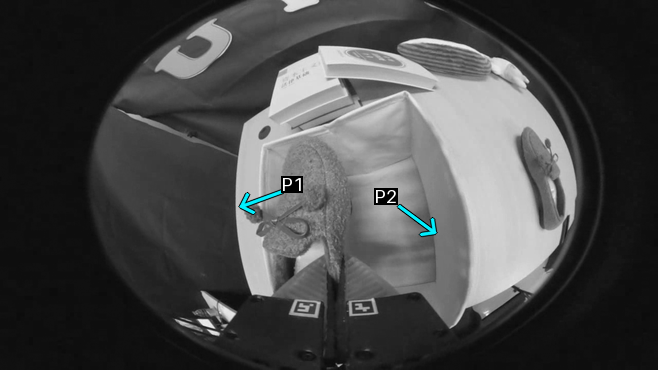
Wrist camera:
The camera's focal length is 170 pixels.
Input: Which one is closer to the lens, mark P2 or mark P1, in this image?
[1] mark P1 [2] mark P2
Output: 2
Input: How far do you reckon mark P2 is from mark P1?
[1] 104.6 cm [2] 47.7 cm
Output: 2
